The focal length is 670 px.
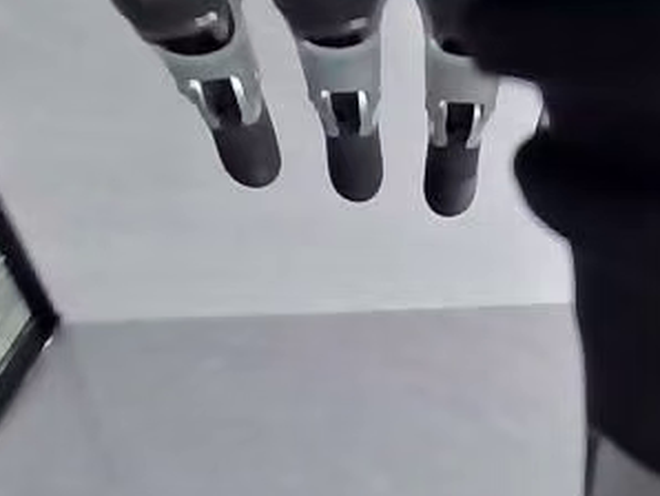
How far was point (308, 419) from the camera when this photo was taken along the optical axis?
842 mm

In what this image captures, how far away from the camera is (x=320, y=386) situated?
894 millimetres

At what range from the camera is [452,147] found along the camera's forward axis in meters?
0.186

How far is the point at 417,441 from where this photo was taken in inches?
30.80

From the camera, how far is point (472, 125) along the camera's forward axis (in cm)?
17.5

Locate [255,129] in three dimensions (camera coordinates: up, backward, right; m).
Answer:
(0.030, -0.183, -0.019)

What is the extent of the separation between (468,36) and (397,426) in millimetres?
779

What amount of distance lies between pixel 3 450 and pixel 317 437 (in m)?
0.394

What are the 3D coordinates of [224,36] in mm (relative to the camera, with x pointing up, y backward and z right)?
(42, -143, -20)

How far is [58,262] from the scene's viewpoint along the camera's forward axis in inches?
41.94

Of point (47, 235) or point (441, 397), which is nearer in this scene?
point (441, 397)

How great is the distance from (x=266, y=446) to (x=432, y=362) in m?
0.248

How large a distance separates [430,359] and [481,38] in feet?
2.835

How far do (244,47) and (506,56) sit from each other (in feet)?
0.318

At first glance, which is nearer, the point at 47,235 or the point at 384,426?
the point at 384,426

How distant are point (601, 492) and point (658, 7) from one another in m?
0.062

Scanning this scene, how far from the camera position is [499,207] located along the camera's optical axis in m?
0.915

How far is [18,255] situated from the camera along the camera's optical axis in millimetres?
1059

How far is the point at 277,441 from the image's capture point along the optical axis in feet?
2.687

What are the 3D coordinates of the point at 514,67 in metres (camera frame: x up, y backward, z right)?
(0.018, -0.066, 0.018)
